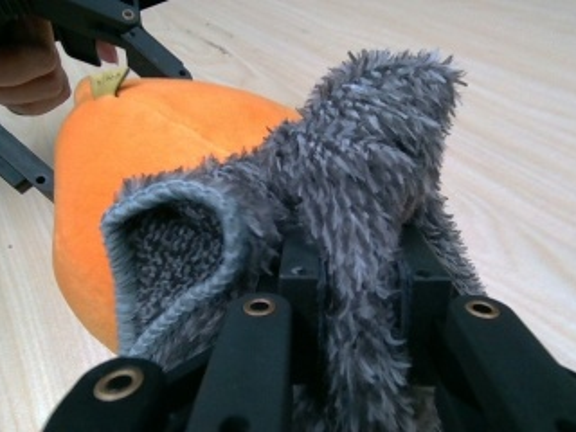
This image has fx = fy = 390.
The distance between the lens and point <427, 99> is 83 mm.
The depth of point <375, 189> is 80 mm.
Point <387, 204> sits 81 mm from the camera.
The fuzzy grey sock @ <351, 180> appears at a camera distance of 80 mm.
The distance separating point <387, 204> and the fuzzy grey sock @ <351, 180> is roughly 9 mm.
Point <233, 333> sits 62 mm from the camera.
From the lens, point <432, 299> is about 72 mm away.
